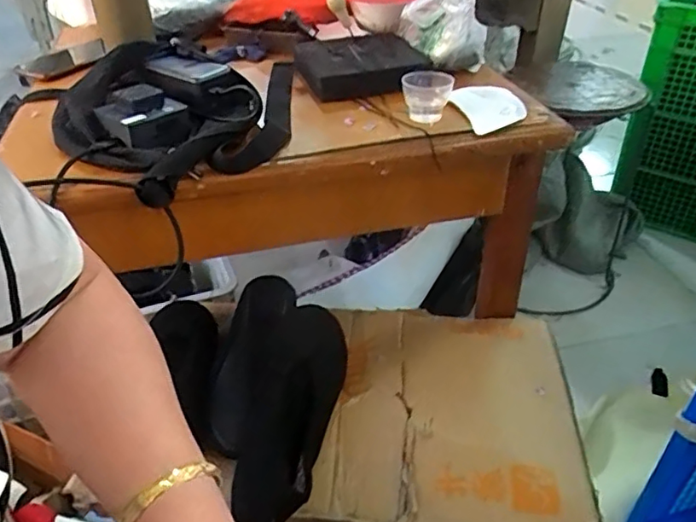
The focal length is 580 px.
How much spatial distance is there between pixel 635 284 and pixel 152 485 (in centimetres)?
124.0

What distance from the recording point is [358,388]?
68.2 cm

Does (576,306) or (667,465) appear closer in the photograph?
(667,465)

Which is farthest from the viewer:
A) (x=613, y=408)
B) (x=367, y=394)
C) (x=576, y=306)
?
(x=576, y=306)

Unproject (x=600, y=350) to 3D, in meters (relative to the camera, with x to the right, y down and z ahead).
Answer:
(0.501, 0.178, 1.148)

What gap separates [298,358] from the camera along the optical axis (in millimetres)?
683

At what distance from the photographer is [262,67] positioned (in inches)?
31.94

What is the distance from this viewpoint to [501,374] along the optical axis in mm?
714

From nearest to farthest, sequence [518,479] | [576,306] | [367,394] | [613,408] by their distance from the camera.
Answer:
[518,479]
[367,394]
[613,408]
[576,306]

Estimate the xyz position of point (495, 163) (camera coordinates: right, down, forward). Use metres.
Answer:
(0.158, -0.105, 0.619)

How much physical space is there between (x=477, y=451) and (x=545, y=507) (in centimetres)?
8.2

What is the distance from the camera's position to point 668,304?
124.3cm

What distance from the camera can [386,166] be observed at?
23.69 inches

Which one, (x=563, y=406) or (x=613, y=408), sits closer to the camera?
(x=563, y=406)

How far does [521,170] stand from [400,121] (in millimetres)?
158

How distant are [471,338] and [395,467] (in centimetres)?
20.2

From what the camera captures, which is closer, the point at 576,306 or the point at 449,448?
the point at 449,448

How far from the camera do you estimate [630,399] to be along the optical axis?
999 millimetres

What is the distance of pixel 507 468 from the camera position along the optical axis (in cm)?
59.3

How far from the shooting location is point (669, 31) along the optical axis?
1268 millimetres

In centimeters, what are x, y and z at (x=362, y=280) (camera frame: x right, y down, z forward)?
(2.9, 3.8, 113.5)

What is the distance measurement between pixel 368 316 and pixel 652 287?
820 millimetres

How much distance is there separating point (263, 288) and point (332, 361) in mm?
129
